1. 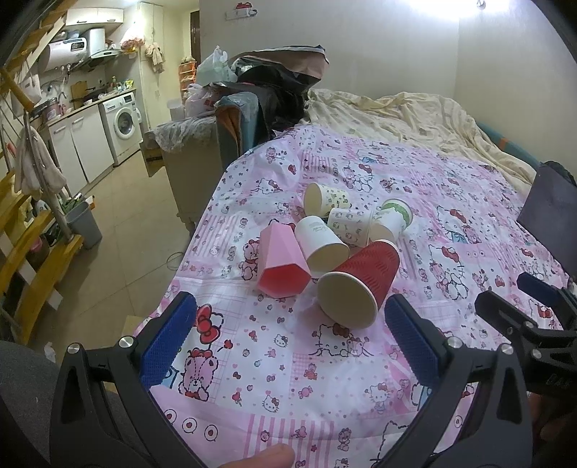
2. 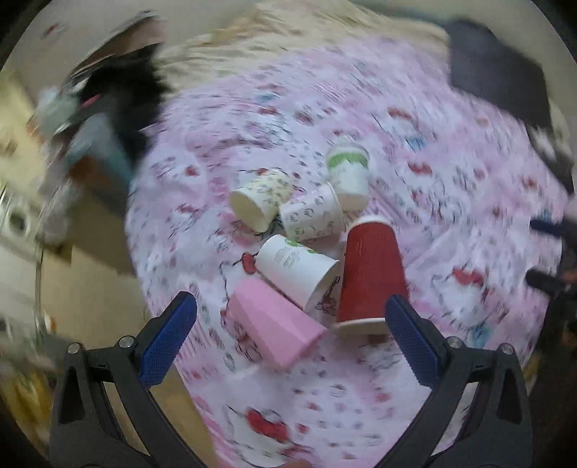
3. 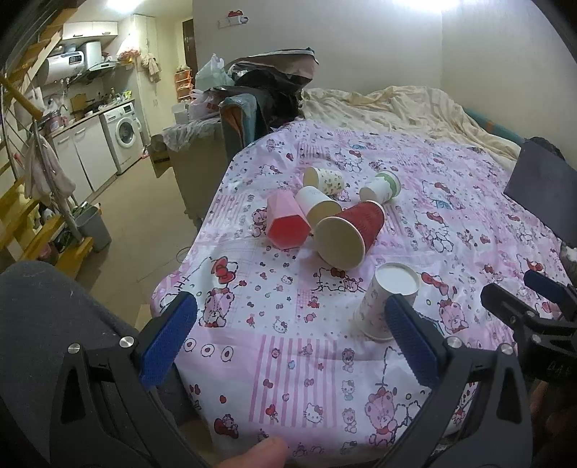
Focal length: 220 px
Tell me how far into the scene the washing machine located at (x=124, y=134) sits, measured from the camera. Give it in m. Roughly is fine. Around 2.00 m.
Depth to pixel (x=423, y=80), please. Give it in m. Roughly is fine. Around 1.31 m.
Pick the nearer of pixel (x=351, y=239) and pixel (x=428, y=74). Pixel (x=351, y=239).
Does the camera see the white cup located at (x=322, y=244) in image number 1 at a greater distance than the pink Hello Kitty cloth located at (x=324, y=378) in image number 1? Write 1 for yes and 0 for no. 1
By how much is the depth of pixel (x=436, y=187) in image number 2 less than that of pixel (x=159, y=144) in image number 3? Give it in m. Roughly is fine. 0.48 m.
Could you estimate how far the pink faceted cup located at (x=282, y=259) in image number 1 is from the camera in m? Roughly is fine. Around 0.27 m.
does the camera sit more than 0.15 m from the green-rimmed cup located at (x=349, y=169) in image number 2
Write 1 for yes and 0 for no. 1
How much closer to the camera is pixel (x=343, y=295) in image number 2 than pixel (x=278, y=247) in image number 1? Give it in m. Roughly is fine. 0.07 m.
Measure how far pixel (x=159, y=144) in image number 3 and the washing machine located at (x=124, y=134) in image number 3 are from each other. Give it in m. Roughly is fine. Around 2.08 m.
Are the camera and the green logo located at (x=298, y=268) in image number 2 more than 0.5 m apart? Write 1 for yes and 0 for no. 0
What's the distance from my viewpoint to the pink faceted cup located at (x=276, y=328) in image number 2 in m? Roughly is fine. Around 0.20 m.
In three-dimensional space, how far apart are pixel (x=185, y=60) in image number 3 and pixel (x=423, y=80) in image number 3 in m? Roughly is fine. Around 3.47 m.
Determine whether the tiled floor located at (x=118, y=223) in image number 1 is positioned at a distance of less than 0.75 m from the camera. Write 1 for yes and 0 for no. 0
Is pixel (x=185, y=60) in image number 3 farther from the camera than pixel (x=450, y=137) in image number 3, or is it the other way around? Pixel (x=185, y=60) in image number 3.
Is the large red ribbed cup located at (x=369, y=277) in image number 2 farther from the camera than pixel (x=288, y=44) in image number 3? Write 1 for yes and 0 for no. 0
